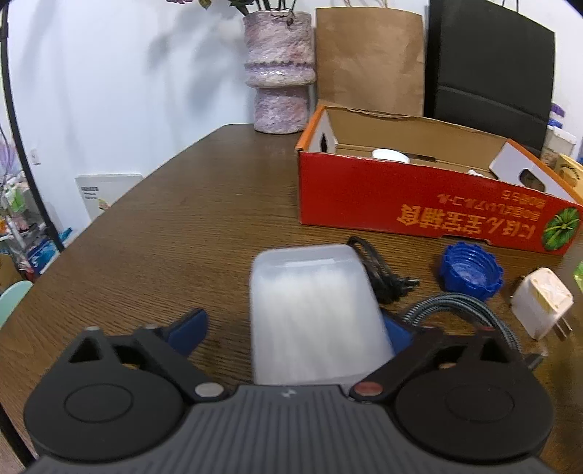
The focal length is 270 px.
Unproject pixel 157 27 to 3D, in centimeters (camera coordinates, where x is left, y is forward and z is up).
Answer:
(34.2, 46.8, 55.3)

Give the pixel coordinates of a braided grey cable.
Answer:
[463,310]

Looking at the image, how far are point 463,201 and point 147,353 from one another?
0.784ft

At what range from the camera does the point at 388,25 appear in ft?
1.148

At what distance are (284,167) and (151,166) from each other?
0.589 meters

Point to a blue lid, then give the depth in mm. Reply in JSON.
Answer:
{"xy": [472, 272], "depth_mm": 175}

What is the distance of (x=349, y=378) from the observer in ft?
0.318

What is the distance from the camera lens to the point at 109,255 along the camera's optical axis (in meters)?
0.222

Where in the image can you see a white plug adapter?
(541,306)

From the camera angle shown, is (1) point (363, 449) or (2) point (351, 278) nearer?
(1) point (363, 449)

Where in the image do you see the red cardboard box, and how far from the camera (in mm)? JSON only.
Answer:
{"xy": [419, 204], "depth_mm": 208}

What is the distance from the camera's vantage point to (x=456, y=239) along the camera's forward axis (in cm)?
22.2

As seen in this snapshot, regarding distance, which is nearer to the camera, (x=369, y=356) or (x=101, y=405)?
(x=101, y=405)

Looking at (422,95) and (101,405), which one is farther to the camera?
(422,95)

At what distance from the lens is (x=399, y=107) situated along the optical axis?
42.8 cm

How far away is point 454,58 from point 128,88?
2.649ft

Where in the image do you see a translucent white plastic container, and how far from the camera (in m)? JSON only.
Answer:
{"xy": [313, 314], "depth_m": 0.123}

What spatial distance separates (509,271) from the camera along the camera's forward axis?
189 mm

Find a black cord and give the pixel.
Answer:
(379, 270)

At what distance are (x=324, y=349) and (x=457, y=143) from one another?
41.5 cm

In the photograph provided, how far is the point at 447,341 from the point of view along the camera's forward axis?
0.081m

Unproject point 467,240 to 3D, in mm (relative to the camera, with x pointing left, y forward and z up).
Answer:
(-169, 221, 2)

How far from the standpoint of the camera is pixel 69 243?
999 mm
